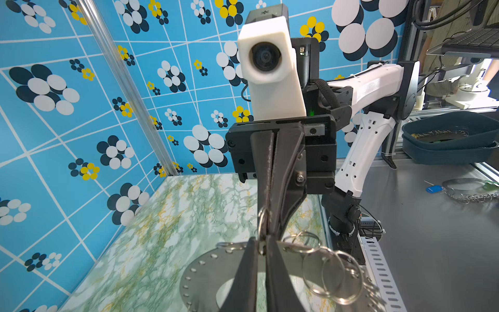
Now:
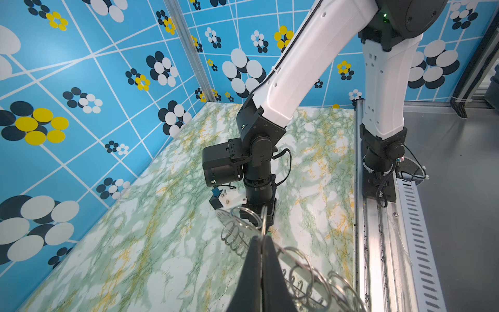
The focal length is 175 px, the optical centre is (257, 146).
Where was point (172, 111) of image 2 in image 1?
[126, 194]
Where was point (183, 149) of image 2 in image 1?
[138, 241]
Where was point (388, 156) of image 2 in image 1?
[350, 220]
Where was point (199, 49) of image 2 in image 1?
[159, 127]
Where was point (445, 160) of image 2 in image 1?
[393, 210]
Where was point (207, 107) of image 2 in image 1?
[168, 182]
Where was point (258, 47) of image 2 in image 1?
[218, 123]
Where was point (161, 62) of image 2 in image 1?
[114, 145]
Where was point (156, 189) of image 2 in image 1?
[97, 309]
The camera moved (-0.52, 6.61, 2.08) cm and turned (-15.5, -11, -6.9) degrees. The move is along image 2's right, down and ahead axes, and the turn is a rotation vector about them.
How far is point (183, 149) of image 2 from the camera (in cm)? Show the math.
In image 1: (138, 241)
Lens distortion: small, but non-square pixels can throw off triangulation
Depth by eye ≈ 69.4 cm
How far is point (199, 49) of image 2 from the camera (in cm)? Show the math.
In image 1: (159, 127)
Lens distortion: small, but non-square pixels can throw off triangulation
Depth by eye ≈ 80.4 cm
